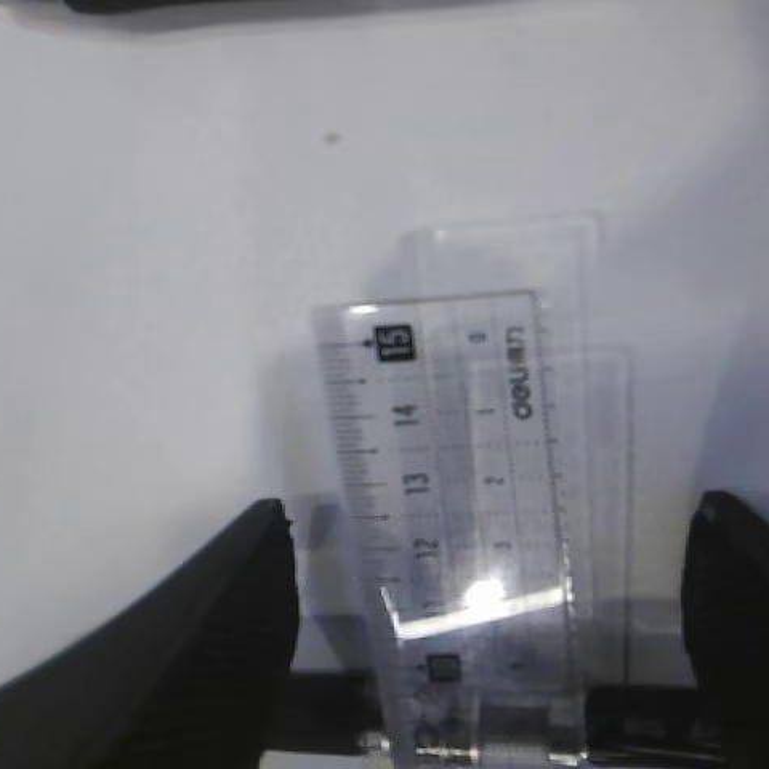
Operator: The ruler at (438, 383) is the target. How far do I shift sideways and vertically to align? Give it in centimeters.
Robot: left by 0.6 cm / up by 2.9 cm
